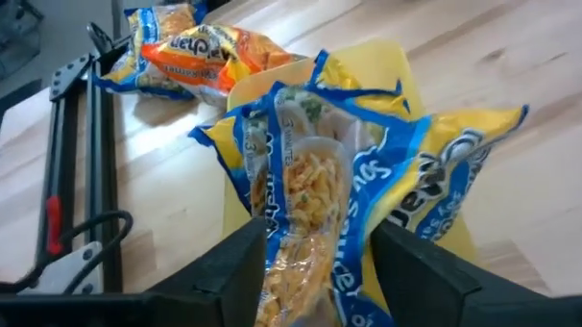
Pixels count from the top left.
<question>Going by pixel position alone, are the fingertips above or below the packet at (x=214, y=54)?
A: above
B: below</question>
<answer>B</answer>
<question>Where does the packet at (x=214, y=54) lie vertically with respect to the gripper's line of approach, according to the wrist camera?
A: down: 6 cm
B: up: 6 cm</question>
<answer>B</answer>
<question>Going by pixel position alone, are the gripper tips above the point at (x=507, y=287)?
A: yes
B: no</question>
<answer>A</answer>
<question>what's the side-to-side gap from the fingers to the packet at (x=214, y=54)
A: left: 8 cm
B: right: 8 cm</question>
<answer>A</answer>
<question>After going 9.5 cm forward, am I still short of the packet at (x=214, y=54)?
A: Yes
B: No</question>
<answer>A</answer>
